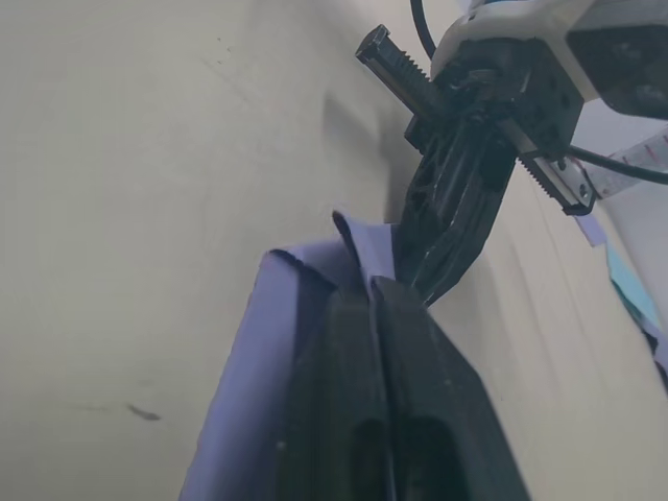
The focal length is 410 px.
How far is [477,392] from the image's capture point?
64mm

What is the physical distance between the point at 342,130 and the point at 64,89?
106 mm

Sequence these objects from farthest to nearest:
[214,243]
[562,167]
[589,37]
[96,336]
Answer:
[562,167] > [589,37] > [214,243] > [96,336]

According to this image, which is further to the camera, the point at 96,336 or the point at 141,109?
the point at 141,109

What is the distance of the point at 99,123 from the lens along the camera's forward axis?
0.098 m

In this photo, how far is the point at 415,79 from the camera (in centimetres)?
15.5

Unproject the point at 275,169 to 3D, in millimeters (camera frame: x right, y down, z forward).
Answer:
(-20, -26, 135)

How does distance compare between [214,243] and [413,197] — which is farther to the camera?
[413,197]

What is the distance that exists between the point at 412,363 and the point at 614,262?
542mm

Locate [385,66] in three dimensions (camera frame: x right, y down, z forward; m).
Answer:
(0.019, -0.067, 0.150)

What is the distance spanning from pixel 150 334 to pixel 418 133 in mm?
133

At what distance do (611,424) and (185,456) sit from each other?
27.9 centimetres

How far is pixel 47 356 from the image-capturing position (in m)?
0.070

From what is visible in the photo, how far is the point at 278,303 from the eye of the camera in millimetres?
107

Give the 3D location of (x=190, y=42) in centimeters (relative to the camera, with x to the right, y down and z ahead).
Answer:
(-4.7, -6.7, 13.3)

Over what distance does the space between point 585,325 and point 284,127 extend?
0.284m

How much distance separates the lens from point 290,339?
4.04 inches

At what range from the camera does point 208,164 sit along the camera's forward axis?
11.6 cm

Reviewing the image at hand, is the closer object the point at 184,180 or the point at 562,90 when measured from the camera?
the point at 184,180

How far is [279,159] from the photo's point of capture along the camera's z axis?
0.139m

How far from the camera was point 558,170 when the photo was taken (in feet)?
0.542

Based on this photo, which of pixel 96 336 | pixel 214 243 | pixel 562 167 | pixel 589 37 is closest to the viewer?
pixel 96 336

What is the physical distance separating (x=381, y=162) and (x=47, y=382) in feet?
0.497
